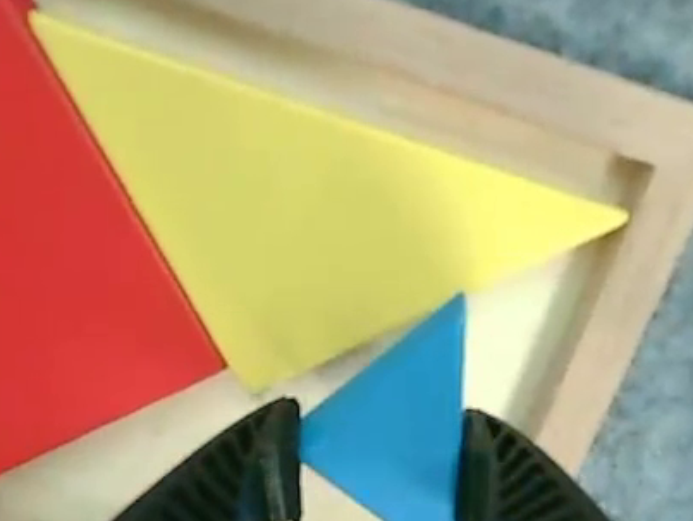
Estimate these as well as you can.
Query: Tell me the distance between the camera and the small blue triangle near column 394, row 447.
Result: I'd estimate 114 mm.
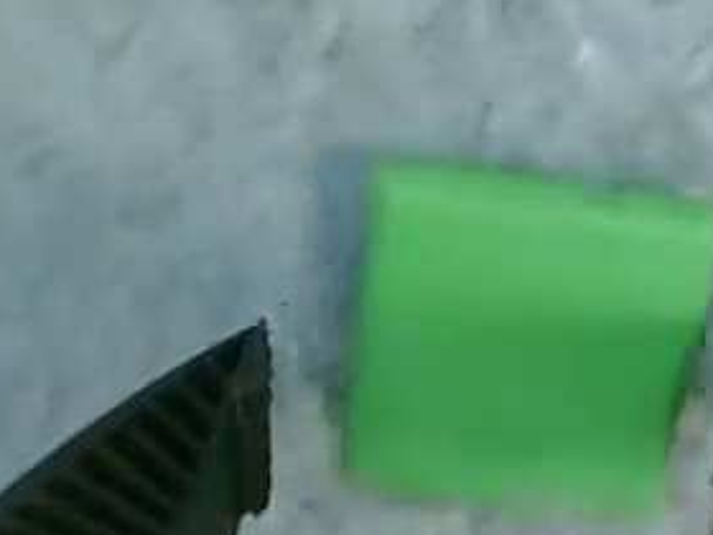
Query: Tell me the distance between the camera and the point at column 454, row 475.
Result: I'd estimate 124 mm.
